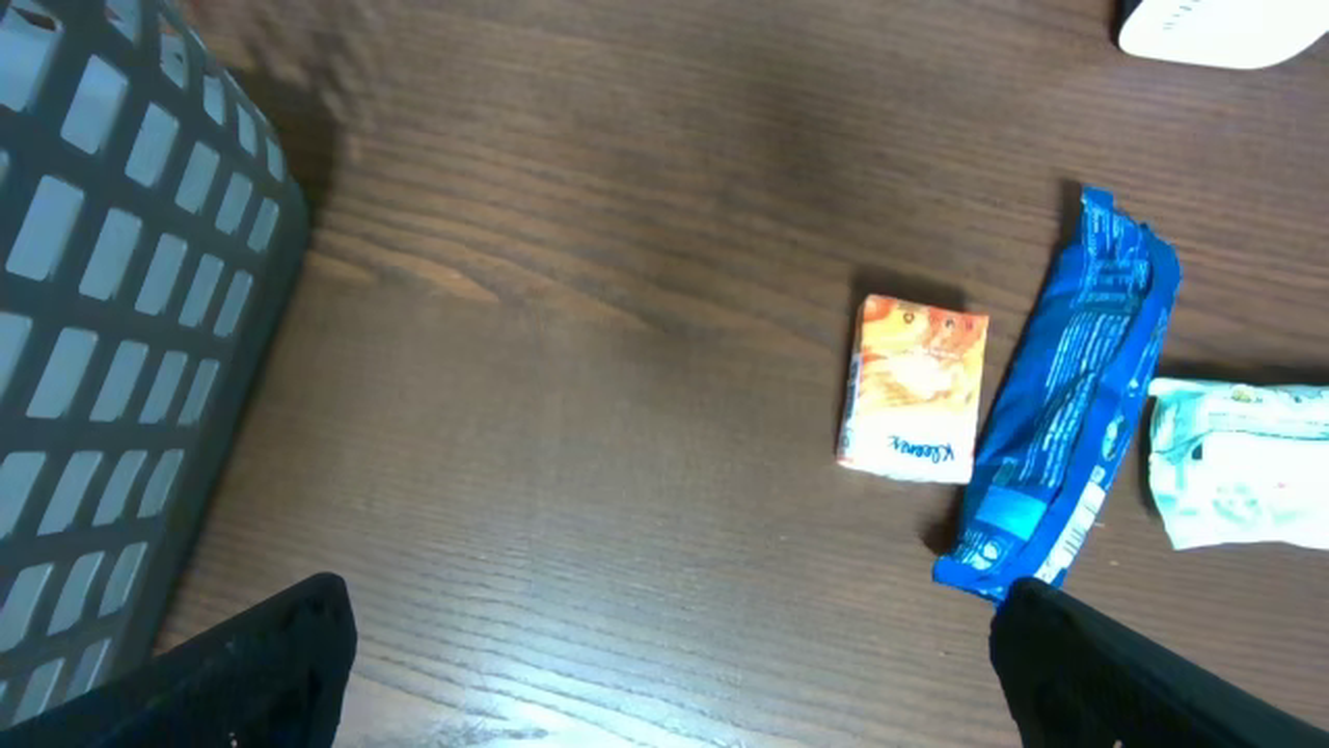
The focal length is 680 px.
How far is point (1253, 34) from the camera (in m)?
0.317
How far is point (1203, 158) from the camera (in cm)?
33.4
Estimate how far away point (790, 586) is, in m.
0.305
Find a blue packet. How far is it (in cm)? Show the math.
Location: (1068, 406)
Edges: (989, 596), (1144, 224)
Size in the image = sqrt((1144 - 989)^2 + (596 - 224)^2) = 403 px
Real size ≈ 17.9 cm
Depth = focal length * real size / size in the image = 680 * 17.9 / 403 = 30.2 cm
